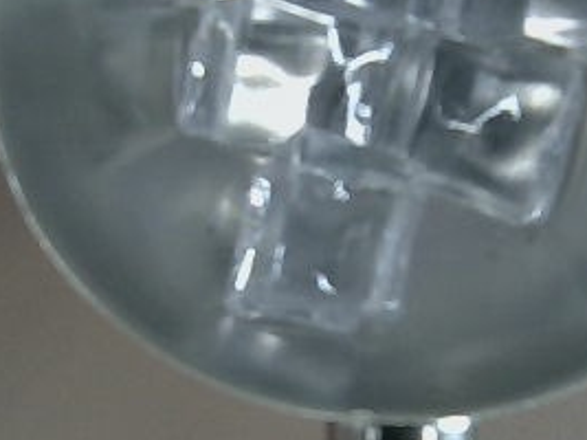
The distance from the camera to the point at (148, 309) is 128 millimeters.
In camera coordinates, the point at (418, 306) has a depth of 126 millimeters.
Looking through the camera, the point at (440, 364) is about 122 millimeters away.
